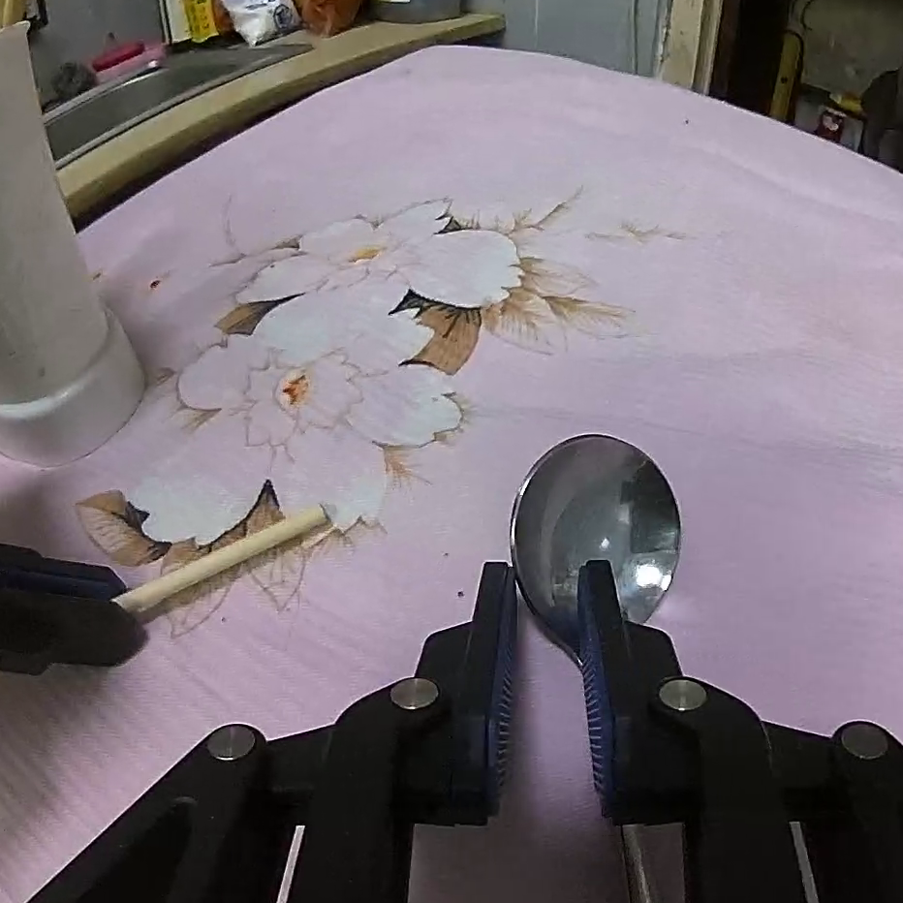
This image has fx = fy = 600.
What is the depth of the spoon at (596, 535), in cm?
13.4
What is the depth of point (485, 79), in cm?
36.5
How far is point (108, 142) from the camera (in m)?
0.360
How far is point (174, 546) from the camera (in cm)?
13.2
